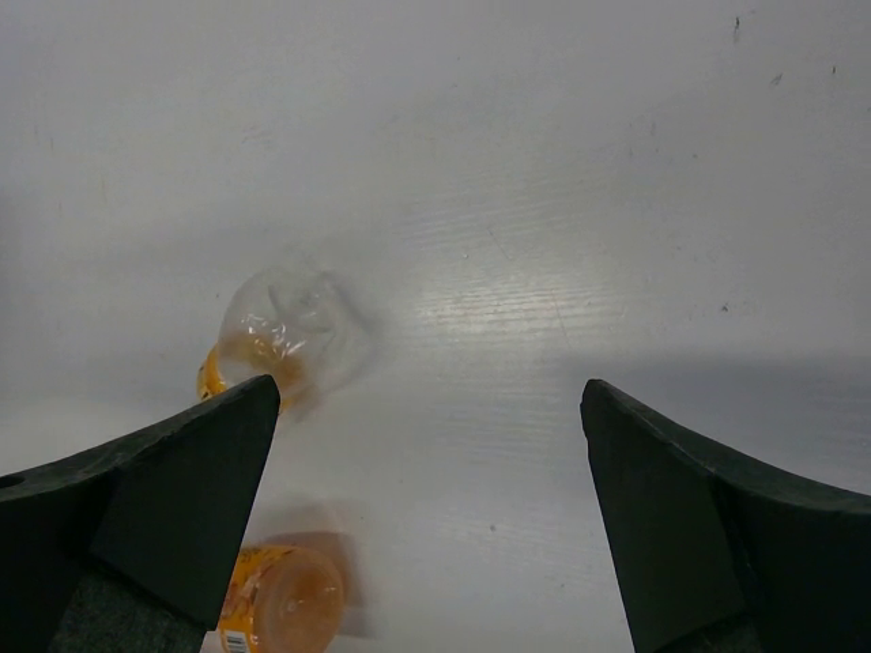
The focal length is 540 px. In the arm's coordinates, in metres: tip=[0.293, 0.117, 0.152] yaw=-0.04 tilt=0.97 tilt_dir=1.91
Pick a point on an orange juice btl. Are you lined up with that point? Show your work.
Orange juice btl: at (286, 595)
Spot straight below the gripper: (563, 363)
Gap right in the image ≈ -0.142 m
Gap up in the image ≈ -0.131 m
Image right, in the arm's axes = (cos(yaw), sin(yaw)) = (cos(-0.04), sin(-0.04)) = (0.999, -0.040)
Image up, in the arm's axes = (-sin(yaw), cos(yaw)) = (0.040, 0.999)
Move = gap right × image right + gap up × image up = -0.142 × (0.999, -0.040) + (-0.131) × (0.040, 0.999) = (-0.147, -0.125) m
Target = tip + move = (0.293, 0.117) + (-0.147, -0.125) = (0.146, -0.008) m
Length of the move = √((-0.147)² + (-0.125)²) = 0.193 m
Lined up (within 0.02 m)? 0.193 ≥ 0.02, so no
